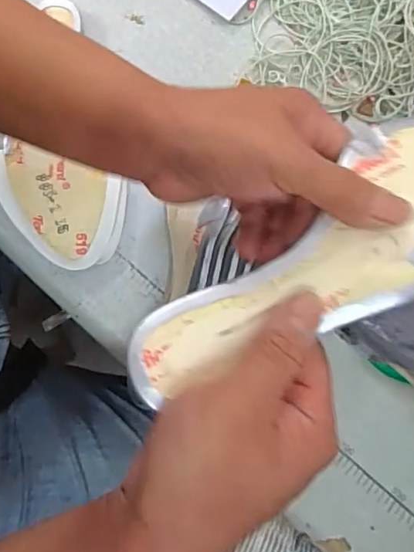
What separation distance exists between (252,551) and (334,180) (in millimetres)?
865

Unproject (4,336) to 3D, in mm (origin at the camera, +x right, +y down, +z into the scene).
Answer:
(-199, 54, 481)

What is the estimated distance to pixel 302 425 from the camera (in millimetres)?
243

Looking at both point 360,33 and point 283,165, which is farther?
point 360,33

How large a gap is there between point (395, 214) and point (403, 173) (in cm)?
3.8

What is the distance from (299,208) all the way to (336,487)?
26.0cm

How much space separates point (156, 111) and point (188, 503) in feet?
0.56

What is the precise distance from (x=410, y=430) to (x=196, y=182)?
305mm

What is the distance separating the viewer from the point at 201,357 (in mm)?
257

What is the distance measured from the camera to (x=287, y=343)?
24.3cm

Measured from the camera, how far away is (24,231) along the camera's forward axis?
15.90 inches

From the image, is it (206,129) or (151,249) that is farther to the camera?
(151,249)

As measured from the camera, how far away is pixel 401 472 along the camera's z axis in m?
0.45

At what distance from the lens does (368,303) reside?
0.26m

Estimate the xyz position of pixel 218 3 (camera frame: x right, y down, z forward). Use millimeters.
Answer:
(12, -266, 440)

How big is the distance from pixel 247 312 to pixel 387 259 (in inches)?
2.91

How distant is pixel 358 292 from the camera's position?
0.855 feet

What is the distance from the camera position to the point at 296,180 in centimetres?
23.7

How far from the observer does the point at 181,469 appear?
223 millimetres

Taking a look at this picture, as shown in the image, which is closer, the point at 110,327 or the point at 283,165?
the point at 283,165

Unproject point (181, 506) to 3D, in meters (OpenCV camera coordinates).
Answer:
(-0.012, 0.088, 0.222)
